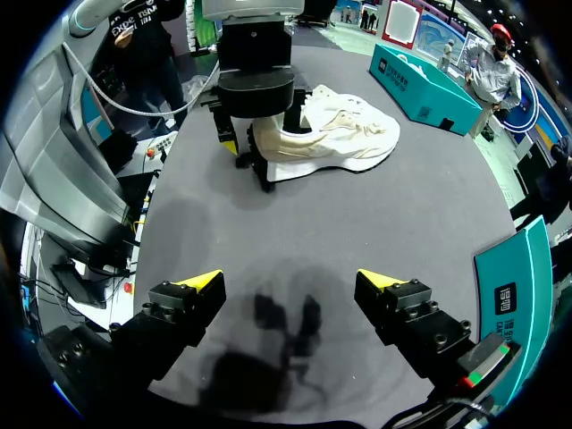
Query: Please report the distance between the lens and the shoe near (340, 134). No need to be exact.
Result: 25 cm
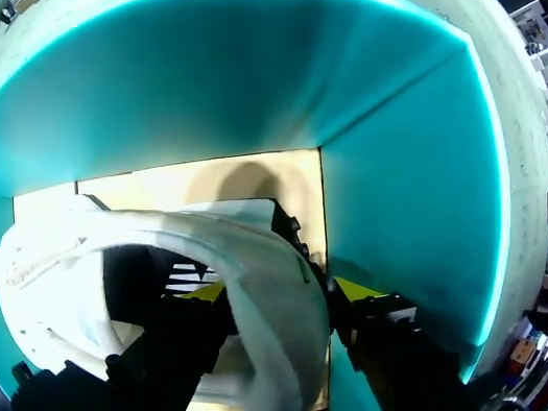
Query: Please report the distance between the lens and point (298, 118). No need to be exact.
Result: 9 cm
